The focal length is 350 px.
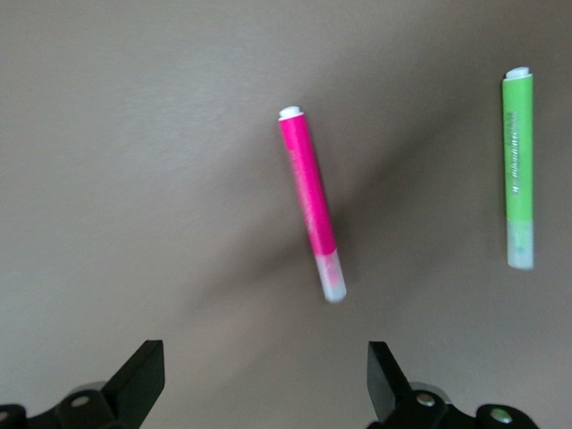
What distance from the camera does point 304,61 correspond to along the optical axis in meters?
0.212

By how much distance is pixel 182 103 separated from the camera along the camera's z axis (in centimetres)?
21.5

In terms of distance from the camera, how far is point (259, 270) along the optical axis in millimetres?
249

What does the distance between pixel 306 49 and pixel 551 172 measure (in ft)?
0.613

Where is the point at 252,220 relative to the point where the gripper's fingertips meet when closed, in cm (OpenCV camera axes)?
(-1.5, -6.1, 7.4)

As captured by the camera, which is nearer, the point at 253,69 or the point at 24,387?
the point at 253,69

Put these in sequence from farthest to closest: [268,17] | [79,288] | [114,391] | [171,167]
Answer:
[79,288], [171,167], [268,17], [114,391]

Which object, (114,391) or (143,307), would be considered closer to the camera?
(114,391)

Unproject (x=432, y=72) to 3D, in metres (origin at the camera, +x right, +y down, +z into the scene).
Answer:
(0.090, -0.092, 0.216)

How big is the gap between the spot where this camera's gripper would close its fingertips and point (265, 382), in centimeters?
13.2

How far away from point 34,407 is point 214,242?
20.4 cm

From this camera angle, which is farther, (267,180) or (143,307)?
(143,307)

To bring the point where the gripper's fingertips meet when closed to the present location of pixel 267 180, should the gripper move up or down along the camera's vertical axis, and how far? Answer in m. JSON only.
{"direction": "up", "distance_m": 0.087}

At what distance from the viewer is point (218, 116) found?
0.218 meters

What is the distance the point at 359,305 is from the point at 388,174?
9.9 centimetres

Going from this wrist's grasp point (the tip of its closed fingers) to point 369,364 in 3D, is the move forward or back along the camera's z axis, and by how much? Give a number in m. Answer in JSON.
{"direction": "back", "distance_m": 0.020}

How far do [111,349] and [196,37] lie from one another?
22.9 cm

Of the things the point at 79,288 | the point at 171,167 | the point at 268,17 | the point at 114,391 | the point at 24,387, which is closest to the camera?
the point at 114,391

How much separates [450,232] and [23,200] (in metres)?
0.294

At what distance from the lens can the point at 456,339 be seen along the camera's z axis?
0.891 feet

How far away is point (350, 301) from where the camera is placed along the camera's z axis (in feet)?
0.849

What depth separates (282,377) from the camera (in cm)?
27.5

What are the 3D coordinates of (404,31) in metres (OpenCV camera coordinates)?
(0.070, -0.114, 0.209)

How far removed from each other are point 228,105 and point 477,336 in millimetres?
255

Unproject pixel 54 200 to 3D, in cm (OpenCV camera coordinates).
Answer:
(-15.6, -1.2, 22.9)

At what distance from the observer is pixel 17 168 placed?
0.222 metres

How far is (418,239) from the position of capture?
0.247m
